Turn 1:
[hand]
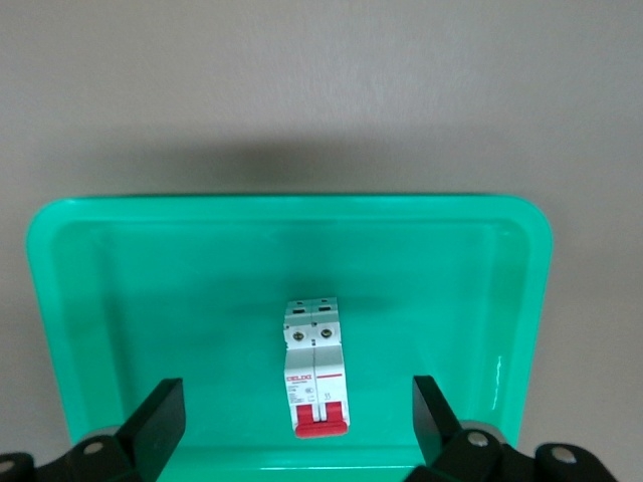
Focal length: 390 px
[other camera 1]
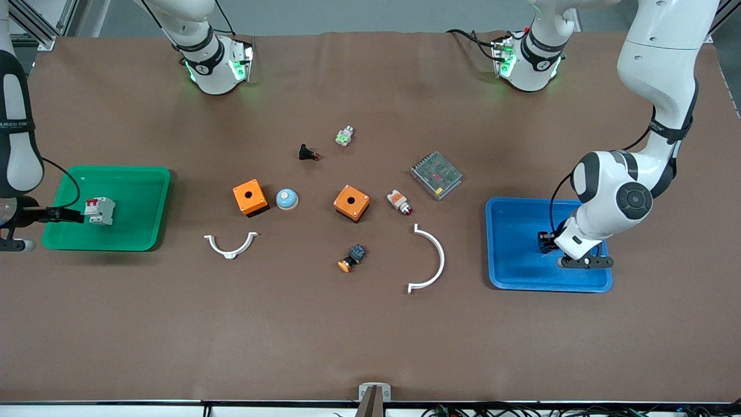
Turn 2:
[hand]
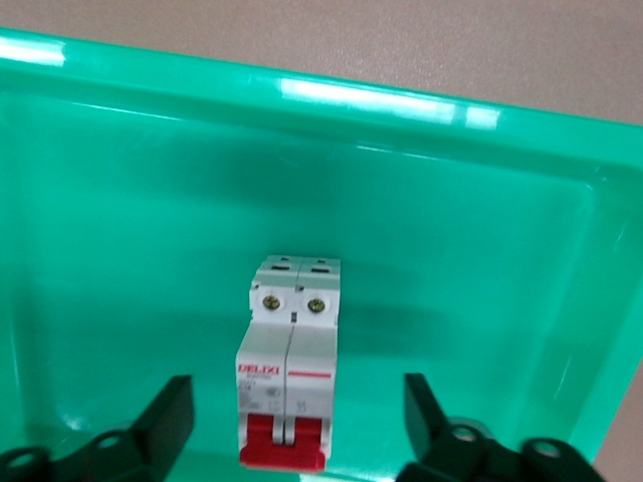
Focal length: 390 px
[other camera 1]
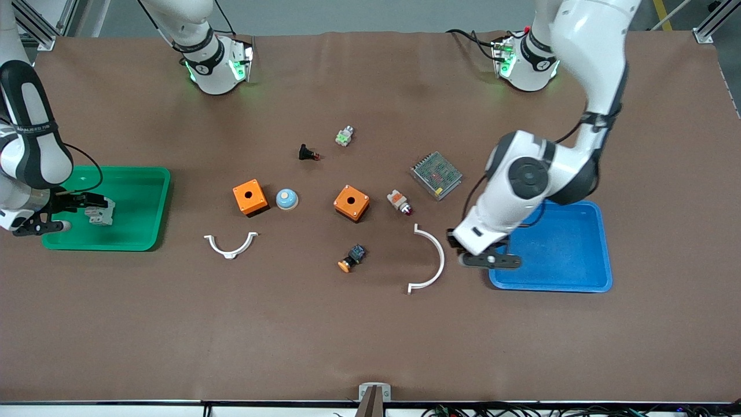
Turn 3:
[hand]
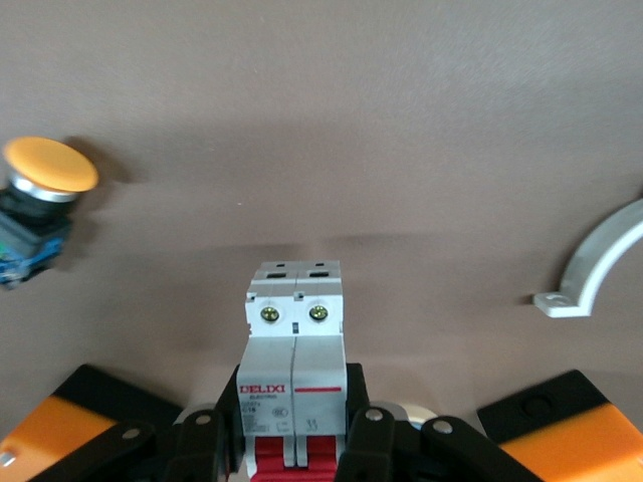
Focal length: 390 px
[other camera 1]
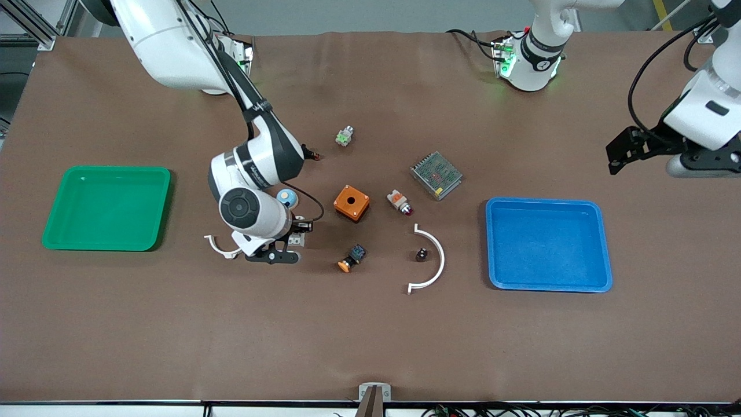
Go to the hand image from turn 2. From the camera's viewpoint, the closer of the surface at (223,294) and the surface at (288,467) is the surface at (288,467).
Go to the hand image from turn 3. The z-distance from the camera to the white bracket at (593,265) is 8.2 inches.
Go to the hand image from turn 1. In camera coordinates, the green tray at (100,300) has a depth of 11.1 inches.
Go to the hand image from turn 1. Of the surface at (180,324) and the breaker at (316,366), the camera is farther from the surface at (180,324).
